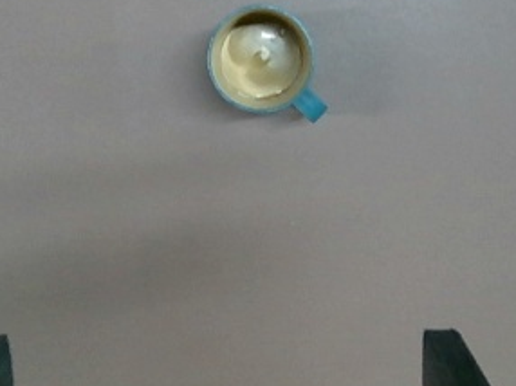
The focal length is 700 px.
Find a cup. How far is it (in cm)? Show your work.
Location: (262, 56)
Endpoints: (249, 6), (272, 112)
Size in the image = √((272 - 249)² + (112 - 6)²) = 108 px
Physical size ≈ 9.1 cm
Depth = focal length · physical size / size in the image = 700 · 9.1 / 108 = 59.0 cm
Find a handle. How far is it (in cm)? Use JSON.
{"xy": [309, 105], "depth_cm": 60.7}
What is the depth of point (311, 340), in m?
0.628
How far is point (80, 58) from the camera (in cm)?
62.1
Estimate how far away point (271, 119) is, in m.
0.622
